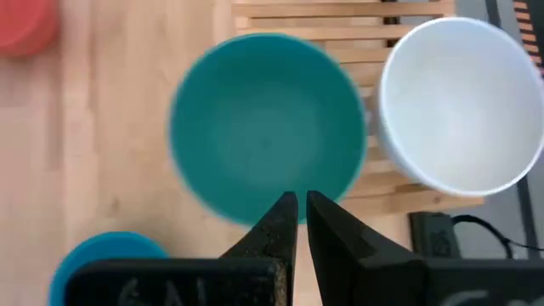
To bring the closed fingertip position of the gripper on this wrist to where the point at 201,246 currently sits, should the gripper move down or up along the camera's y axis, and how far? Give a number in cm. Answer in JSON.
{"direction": "down", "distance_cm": 12.1}

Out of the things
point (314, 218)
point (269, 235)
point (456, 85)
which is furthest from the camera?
point (456, 85)

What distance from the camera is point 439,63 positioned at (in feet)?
0.865

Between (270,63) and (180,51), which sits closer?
(270,63)

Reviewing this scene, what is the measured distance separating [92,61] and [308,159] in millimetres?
401

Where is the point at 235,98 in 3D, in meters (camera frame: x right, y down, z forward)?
(-0.031, -0.047, 0.230)

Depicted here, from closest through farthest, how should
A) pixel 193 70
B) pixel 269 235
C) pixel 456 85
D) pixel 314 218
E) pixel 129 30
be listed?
pixel 269 235 < pixel 314 218 < pixel 193 70 < pixel 456 85 < pixel 129 30

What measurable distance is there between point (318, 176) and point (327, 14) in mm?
185

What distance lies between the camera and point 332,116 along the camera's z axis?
0.227 meters

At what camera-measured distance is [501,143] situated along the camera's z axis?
0.824ft

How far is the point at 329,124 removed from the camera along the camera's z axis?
9.03 inches

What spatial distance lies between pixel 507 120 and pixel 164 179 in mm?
426

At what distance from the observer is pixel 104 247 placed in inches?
14.19

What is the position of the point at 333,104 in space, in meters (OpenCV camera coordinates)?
(0.050, -0.041, 0.224)

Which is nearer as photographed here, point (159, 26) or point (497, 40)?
point (497, 40)

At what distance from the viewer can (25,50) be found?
377 millimetres

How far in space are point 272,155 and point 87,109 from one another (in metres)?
0.347

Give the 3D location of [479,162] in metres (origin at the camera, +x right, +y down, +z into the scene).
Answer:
(0.196, 0.008, 0.256)

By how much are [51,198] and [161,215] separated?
16.2 cm

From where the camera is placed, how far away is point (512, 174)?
230 millimetres

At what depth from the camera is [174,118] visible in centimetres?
18.9

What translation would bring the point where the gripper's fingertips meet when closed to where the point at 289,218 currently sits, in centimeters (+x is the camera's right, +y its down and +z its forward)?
(-0.6, 0.0, -3.1)

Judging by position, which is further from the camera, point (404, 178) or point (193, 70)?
point (404, 178)

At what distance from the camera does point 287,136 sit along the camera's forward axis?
9.42 inches

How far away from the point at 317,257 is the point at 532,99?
10.50 inches

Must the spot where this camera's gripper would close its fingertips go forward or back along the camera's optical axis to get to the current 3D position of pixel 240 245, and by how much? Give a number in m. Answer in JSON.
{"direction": "back", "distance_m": 0.046}

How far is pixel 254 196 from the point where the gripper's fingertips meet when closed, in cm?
11.9
